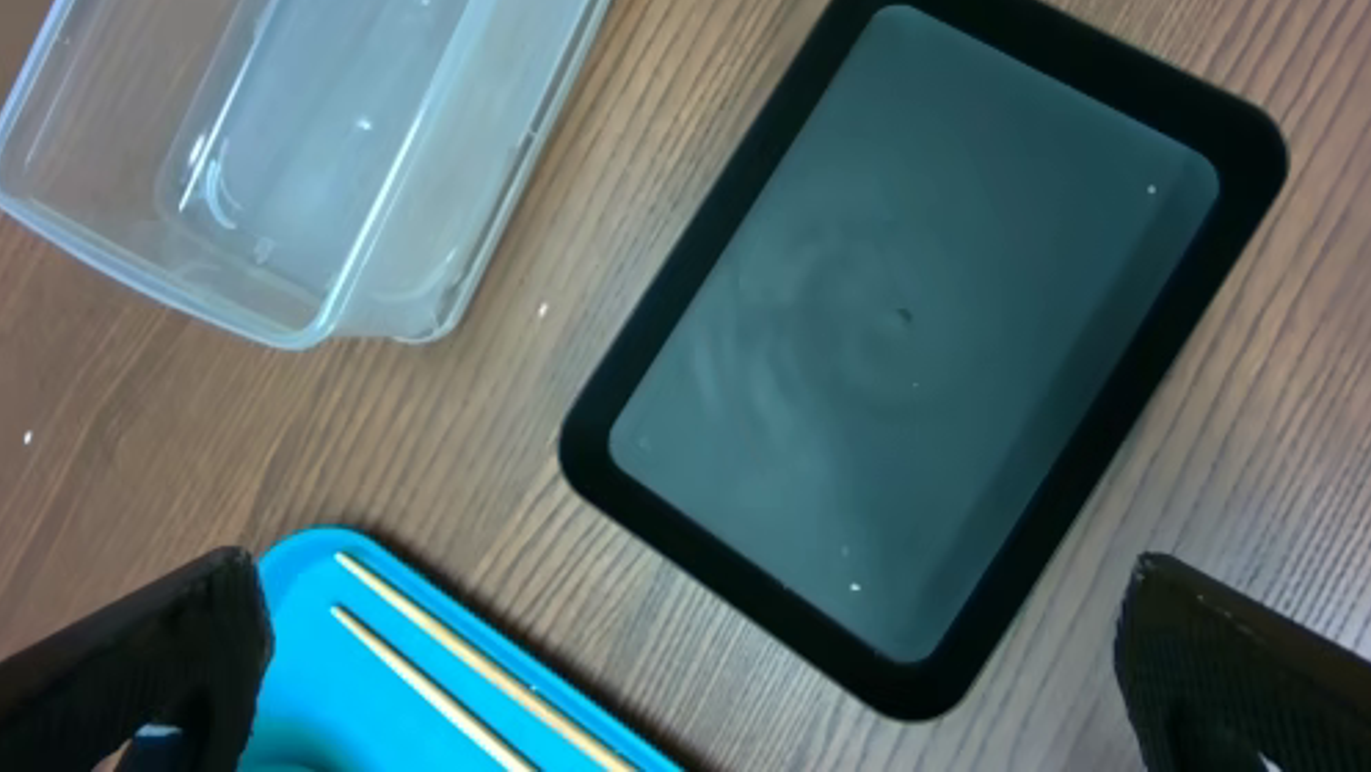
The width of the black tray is 7.9 inches.
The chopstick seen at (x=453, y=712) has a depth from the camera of 15.7 inches.
